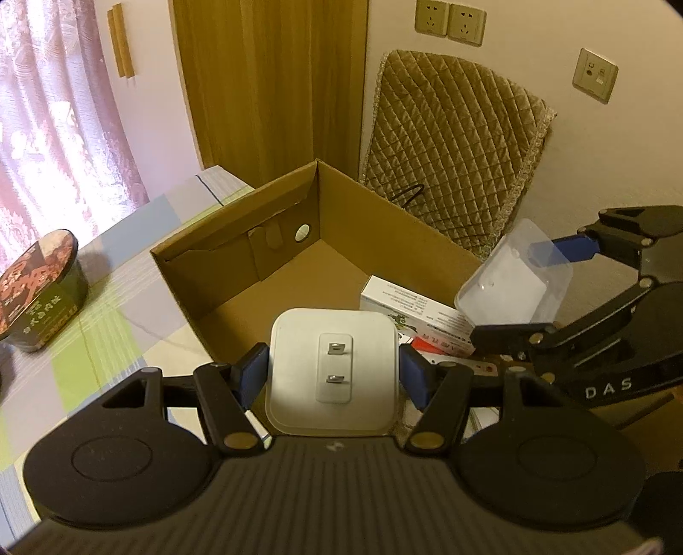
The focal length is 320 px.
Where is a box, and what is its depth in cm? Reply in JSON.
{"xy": [416, 315], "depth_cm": 28.9}
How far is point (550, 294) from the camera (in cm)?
17.5
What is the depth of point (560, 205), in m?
0.584
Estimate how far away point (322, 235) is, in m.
0.436
